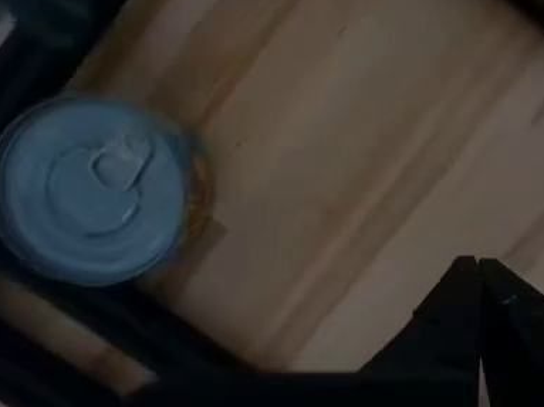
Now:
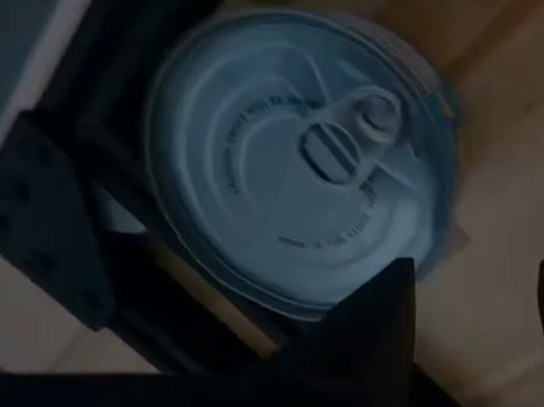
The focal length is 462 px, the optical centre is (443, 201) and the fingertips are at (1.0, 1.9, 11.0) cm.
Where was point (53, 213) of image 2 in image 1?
out of view
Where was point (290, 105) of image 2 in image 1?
[84, 147]
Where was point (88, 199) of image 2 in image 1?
out of view
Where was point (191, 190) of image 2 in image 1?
[14, 201]
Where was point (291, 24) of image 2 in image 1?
[86, 105]
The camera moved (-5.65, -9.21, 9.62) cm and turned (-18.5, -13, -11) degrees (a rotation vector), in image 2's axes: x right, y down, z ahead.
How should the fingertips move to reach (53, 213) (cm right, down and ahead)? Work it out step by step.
In image 1: out of view, so can't triangulate
Depth by eye ≈ 15.6 cm
Right of the camera ≈ -13.4 cm
Down from the camera ≈ 0.4 cm
From the fingertips = (right, down, depth) − fingertips = (-13.4, 0.4, 15.6) − (1.0, 1.9, 11.0) = (-14.4, -1.5, 4.6) cm
Between the fingers? no
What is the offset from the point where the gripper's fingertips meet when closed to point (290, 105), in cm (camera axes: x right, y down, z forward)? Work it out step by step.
In image 1: (84, 147)
Lens distortion: small
With the camera's turn undone = (84, 147) rotated by (18.5, 13, 11) degrees = (230, -55)
Disparity in y = -55 − 105 = -160 px
Pixels from centre = -55 − 201 = -256 px
Depth = (focal length × move down − pixels from centre × move ahead) / disparity = (462 × (-9.21) − (-256) × 9.62) / (-160) = (-4255.02 − (-2462.72)) / (-160) = -1792.3 / (-160) = 11.2 cm
Right of the camera = (x − centre x) × depth / focal length = (290 − 443) × 11.2 / 462 = -3.7 cm
Down from the camera = (y − centre y) × depth / focal length = (105 − 201) × 11.2 / 462 = -2.3 cm
From the fingertips = (right, down, depth) − fingertips = (-3.7, -2.3, 11.2) − (1.0, 1.9, 11.0) = (-4.7, -4.2, 0.2) cm
Between the fingers? no
